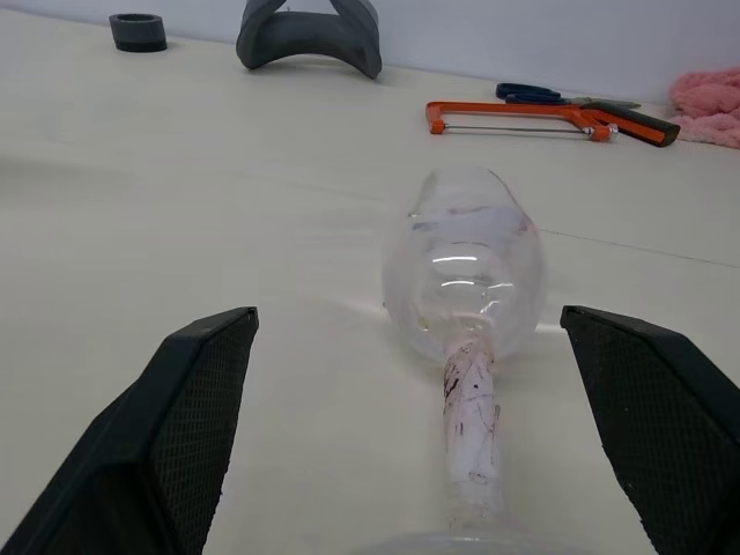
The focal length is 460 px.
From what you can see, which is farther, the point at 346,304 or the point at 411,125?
the point at 411,125

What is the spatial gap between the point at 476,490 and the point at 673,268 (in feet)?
0.76

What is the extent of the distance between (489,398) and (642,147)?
1.441 feet

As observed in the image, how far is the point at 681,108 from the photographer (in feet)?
1.85

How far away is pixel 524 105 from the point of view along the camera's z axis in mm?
510

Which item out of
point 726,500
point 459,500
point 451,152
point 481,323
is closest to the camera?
point 726,500

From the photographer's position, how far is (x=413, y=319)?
18.3 centimetres

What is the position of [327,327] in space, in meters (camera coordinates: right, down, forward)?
(-0.016, 0.025, 0.214)

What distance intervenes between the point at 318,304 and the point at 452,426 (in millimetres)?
106

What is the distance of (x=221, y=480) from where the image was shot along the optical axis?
8.0cm

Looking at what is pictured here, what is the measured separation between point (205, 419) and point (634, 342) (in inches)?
2.84

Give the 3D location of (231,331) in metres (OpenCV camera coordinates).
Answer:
(-0.025, 0.011, 0.086)

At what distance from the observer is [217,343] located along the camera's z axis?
7.8 centimetres

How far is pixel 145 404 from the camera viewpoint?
0.205 ft

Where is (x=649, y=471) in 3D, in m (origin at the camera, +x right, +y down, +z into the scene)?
(0.046, 0.032, 0.073)

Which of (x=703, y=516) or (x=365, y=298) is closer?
(x=703, y=516)

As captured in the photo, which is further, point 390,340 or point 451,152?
point 451,152

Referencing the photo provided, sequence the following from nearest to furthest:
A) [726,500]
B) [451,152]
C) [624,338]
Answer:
1. [726,500]
2. [624,338]
3. [451,152]

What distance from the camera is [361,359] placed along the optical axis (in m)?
0.20

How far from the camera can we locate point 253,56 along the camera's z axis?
1.775 ft

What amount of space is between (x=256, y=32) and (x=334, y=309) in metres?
0.43

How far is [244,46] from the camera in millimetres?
525

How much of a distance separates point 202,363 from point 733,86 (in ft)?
2.25
